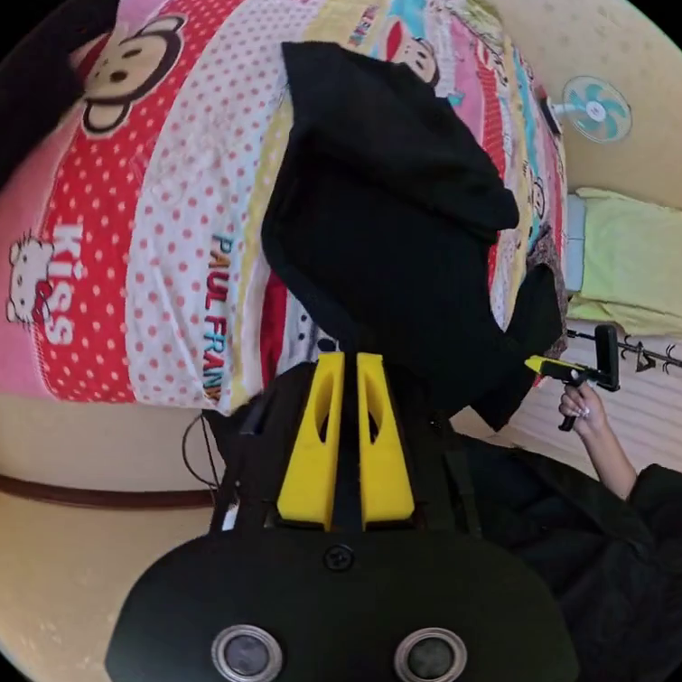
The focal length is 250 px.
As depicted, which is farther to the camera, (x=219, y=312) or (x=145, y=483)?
(x=145, y=483)

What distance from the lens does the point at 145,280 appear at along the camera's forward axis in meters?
0.207

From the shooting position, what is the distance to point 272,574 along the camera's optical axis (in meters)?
0.040

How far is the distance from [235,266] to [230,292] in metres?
0.029

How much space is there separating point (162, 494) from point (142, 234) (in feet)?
3.618

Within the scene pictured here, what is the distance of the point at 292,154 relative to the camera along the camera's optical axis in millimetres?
230

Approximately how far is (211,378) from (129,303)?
120mm

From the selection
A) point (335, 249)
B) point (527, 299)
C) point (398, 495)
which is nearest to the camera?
point (398, 495)

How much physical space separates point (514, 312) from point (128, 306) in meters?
0.876

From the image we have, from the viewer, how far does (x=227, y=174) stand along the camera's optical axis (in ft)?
0.764

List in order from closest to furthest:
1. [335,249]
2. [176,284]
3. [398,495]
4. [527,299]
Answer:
[398,495] < [176,284] < [335,249] < [527,299]

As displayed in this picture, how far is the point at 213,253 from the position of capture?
24.2 centimetres

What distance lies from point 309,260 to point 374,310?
4.71 inches

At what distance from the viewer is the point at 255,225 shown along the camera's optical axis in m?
0.263

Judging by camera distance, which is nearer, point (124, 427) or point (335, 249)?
point (335, 249)

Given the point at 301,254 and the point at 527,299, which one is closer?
the point at 301,254

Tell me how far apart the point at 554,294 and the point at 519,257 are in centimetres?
22.9

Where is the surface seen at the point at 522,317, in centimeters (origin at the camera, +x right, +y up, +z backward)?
(55.1, 8.1, -66.3)

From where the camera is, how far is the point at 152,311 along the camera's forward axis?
0.215m

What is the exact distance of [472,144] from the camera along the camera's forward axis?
1.282 feet

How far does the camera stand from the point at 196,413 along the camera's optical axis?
859mm

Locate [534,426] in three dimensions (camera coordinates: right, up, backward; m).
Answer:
(2.241, -0.958, -2.340)

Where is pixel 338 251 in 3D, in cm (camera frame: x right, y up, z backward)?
(-0.4, 11.7, -32.5)
